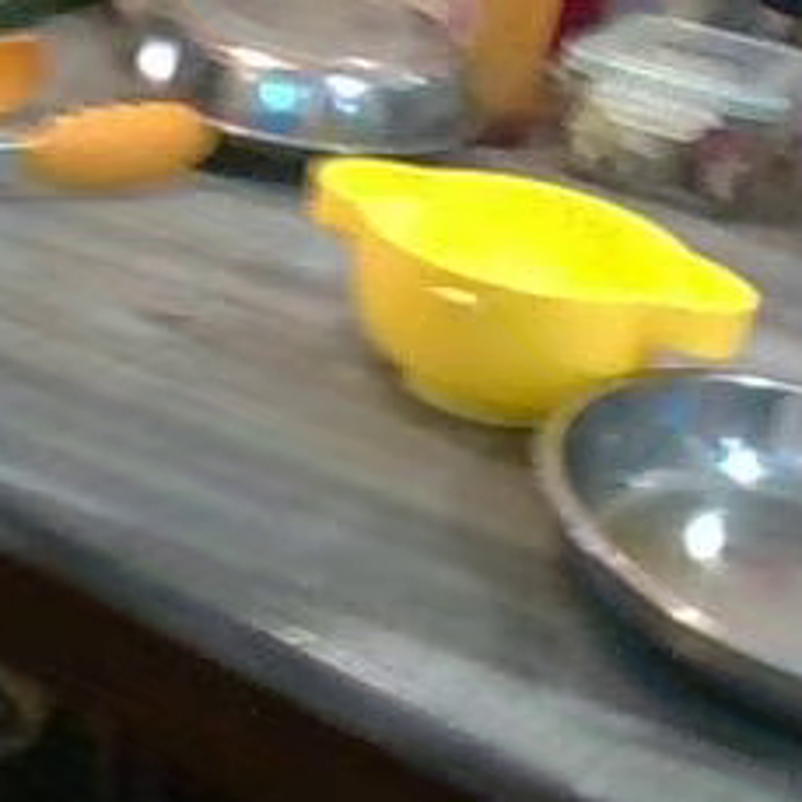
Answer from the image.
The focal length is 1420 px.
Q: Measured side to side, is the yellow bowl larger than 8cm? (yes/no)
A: yes
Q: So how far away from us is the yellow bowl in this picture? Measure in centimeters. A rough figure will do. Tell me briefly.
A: That's 41cm.
